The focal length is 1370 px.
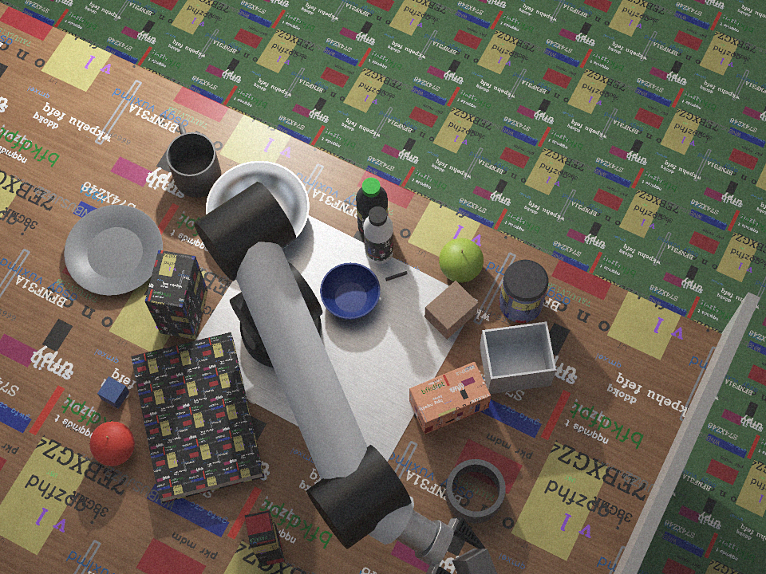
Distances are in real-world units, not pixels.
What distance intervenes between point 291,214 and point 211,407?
0.377m

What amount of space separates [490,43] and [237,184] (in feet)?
3.982

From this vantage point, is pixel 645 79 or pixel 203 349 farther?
pixel 645 79

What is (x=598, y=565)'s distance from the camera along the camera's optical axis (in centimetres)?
217.3

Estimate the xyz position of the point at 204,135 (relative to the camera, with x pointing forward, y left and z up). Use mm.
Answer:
(2368, 308, 261)

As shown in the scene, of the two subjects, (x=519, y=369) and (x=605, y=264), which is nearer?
(x=519, y=369)

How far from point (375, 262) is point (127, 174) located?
1.558 ft

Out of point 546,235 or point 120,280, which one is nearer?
point 120,280

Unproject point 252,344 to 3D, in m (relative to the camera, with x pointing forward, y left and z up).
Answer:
(2.280, 0.217, -0.095)

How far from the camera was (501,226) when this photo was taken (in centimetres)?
323.2

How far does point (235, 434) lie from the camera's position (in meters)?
2.228

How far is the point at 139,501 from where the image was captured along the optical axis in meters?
2.221

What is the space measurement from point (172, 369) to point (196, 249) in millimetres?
232

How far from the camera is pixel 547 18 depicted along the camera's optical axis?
3.439 m

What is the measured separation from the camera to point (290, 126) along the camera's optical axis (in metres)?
3.336

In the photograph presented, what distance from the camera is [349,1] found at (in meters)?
3.465

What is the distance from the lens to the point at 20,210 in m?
2.415
